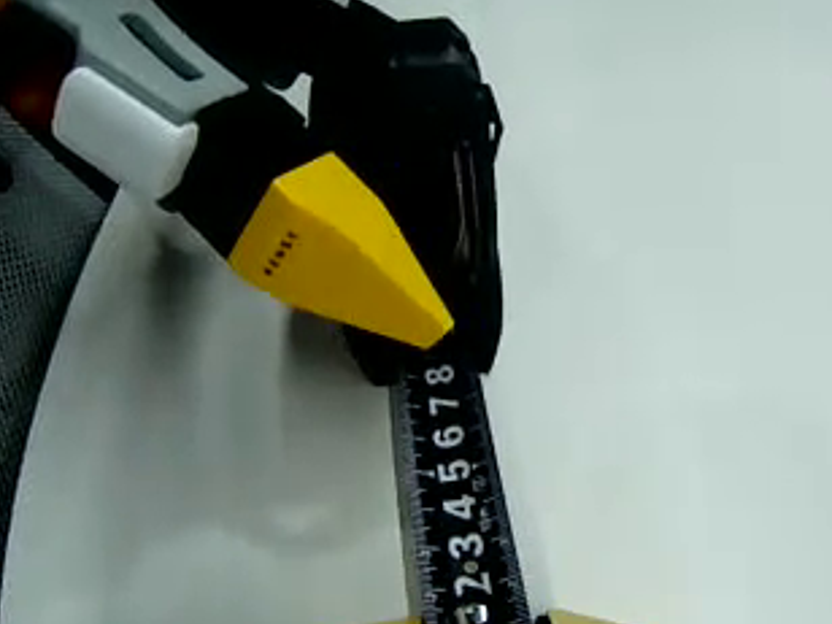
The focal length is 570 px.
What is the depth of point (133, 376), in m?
0.177
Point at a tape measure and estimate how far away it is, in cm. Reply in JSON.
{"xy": [457, 536], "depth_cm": 12.5}
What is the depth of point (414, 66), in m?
0.120
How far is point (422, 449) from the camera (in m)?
0.141
